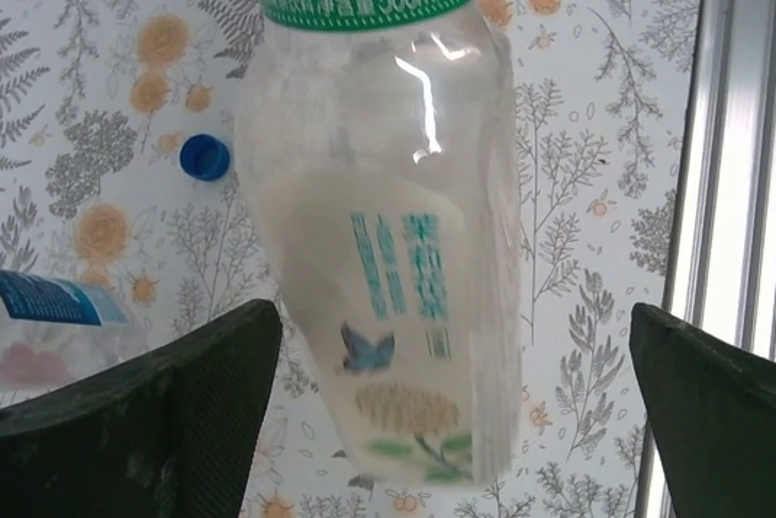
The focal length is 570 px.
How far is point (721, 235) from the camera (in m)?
0.343
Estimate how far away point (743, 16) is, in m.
0.362
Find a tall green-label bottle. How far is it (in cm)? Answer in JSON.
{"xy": [376, 132], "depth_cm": 10.1}
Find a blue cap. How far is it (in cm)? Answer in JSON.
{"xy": [206, 154], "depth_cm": 38.7}
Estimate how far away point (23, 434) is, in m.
0.066
